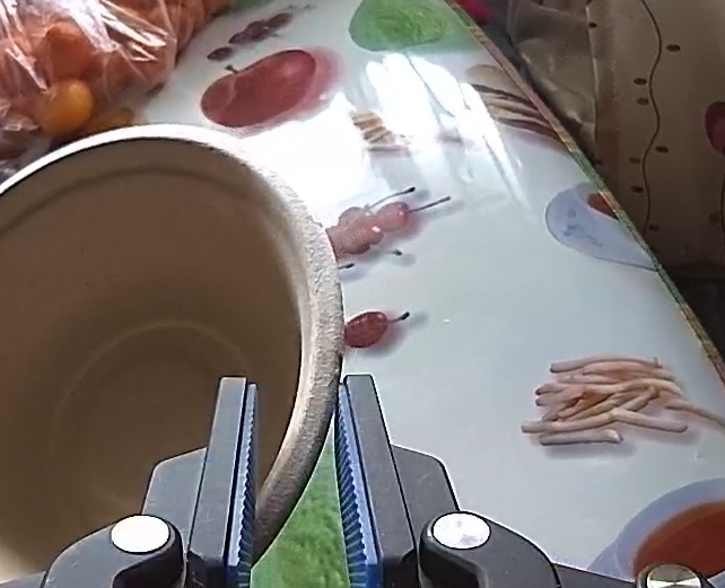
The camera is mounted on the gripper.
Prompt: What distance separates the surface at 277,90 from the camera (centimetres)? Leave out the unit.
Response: 43.1

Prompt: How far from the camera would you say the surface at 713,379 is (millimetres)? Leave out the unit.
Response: 243

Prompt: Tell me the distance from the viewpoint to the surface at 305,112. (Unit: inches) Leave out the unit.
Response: 16.0

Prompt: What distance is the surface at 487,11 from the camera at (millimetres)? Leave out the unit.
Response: 661

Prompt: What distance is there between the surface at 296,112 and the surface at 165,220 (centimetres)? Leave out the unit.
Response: 25.4

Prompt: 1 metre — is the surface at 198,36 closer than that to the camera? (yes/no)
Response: yes

